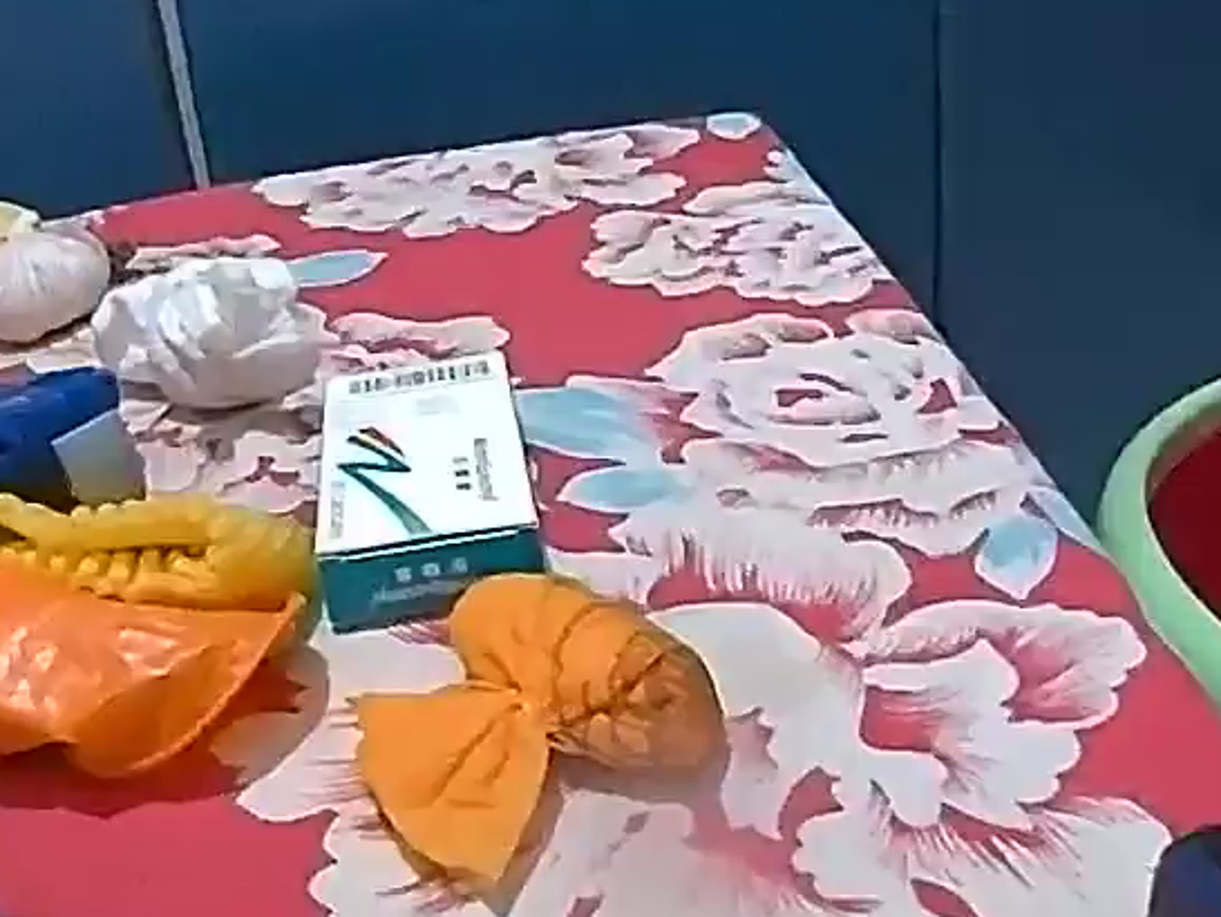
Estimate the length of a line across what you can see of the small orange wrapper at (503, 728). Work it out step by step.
Physical span ≈ 6.1 cm
Endpoints: (376, 807), (662, 631)
Span in the image = √((662 − 376)² + (807 − 631)²) = 336 px
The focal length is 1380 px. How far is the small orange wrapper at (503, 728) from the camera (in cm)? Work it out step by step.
Distance from the camera = focal length × physical span ÷ span in the image = 1380 × 6.1 ÷ 336 = 25.1 cm
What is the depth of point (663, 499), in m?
0.34
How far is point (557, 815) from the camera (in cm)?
24.7
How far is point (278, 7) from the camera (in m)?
0.70
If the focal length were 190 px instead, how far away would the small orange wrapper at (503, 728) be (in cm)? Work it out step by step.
Distance from the camera = focal length × physical span ÷ span in the image = 190 × 6.1 ÷ 336 = 3.4 cm
